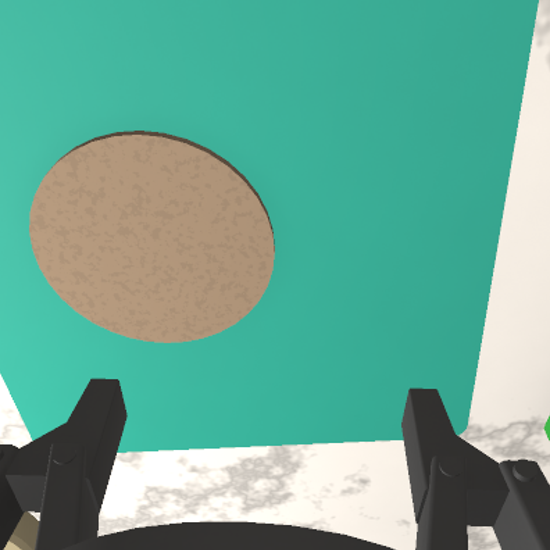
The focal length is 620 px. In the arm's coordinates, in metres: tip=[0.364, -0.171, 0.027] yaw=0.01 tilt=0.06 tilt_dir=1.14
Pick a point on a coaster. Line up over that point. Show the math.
Coaster: pixel (152, 236)
Going straight down, the gripper lands at: (272, 179)
Offset right in the picture ≈ -0.050 m
Offset up in the picture ≈ -0.024 m
Picture right, in the arm's axes = (cos(yaw), sin(yaw)) = (cos(0.01), sin(0.01)) = (1.000, 0.010)
Picture up, in the arm's axes = (-sin(yaw), cos(yaw)) = (-0.010, 1.000)
Move = offset right × picture right + offset up × picture up = -0.050 × (1.000, 0.010) + (-0.024) × (-0.010, 1.000) = (-0.050, -0.025) m
Goal = tip + move = (0.364, -0.171) + (-0.050, -0.025) = (0.314, -0.196) m
Distance to move = √((-0.050)² + (-0.025)²) = 0.056 m
Already lined up (within 0.02 m)? 0.056 ≥ 0.02, so no
